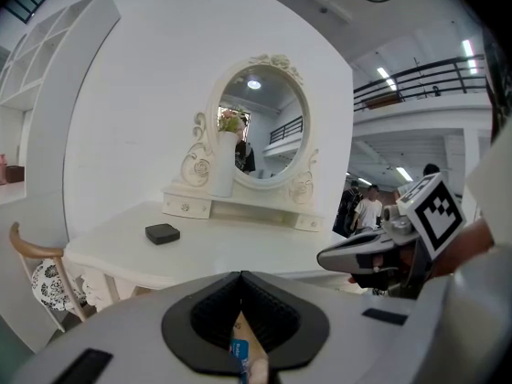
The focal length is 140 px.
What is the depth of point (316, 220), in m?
0.605
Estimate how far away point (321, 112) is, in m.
0.618
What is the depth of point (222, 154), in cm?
48.2
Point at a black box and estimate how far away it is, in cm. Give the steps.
Location: (162, 233)
Opposite edges: (146, 237), (179, 230)
Apparent size = √((179 - 146)² + (237 - 230)²) = 34 px
Actual size ≈ 7.5 cm
Depth = focal length · actual size / apparent size = 140 · 7.5 / 34 = 30.9 cm
